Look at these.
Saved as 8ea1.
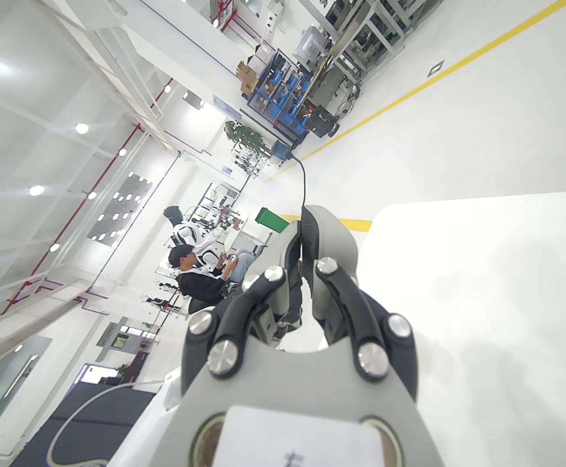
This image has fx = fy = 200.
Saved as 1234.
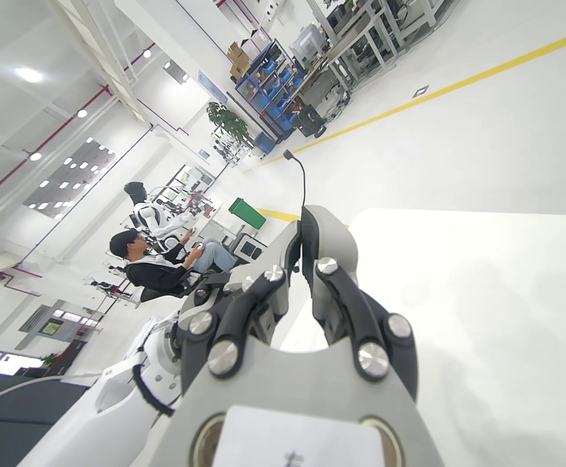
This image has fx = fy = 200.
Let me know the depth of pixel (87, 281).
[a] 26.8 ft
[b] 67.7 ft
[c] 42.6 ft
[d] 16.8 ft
d
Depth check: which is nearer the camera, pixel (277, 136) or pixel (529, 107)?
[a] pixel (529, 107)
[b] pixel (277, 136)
a
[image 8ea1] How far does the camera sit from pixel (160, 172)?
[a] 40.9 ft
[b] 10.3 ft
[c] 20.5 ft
c
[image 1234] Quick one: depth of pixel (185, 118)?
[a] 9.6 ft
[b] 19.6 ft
b
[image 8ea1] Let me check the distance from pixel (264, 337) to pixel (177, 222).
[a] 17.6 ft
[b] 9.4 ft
b
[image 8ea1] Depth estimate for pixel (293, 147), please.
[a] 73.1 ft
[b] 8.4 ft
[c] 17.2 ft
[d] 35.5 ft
c
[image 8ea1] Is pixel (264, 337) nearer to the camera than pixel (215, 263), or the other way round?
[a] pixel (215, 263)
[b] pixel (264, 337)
b
